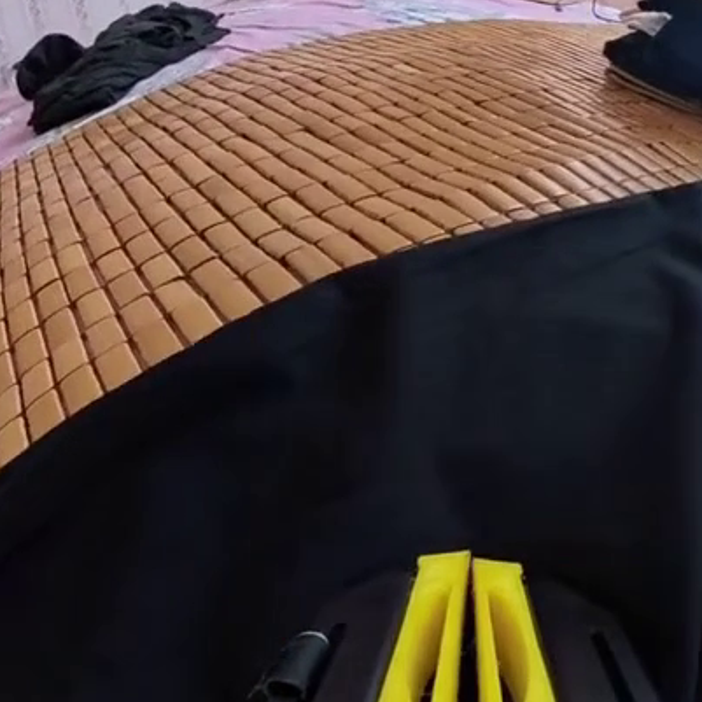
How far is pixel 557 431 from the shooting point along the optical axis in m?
0.175

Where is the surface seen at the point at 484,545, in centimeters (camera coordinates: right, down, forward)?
(4.3, 6.2, 14.9)

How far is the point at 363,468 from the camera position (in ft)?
0.584

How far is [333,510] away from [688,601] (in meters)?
0.128

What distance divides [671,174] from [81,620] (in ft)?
1.652

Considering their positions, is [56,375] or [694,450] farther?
[56,375]

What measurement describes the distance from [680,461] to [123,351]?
27.4cm

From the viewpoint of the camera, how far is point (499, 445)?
6.88 inches

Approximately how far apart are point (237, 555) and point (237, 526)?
0.011 m

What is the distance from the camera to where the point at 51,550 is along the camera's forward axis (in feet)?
0.574

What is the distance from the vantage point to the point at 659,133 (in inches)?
17.63

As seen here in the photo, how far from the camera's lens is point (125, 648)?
0.464ft

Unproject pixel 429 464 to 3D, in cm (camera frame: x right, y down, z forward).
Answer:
(2.8, 4.0, 17.4)

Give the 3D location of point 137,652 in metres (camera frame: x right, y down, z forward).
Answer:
(-0.078, 0.091, 0.140)

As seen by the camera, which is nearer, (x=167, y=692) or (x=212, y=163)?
(x=167, y=692)

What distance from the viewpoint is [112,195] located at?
425mm

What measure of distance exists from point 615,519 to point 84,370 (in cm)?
26.9

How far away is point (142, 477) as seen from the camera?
0.189 meters

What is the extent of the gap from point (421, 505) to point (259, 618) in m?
0.067

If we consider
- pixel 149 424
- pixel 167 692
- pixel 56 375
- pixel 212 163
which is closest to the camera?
pixel 167 692

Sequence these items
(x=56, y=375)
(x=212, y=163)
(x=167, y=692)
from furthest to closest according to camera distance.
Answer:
1. (x=212, y=163)
2. (x=56, y=375)
3. (x=167, y=692)

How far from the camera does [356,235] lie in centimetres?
31.6

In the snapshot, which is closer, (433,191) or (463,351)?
(463,351)
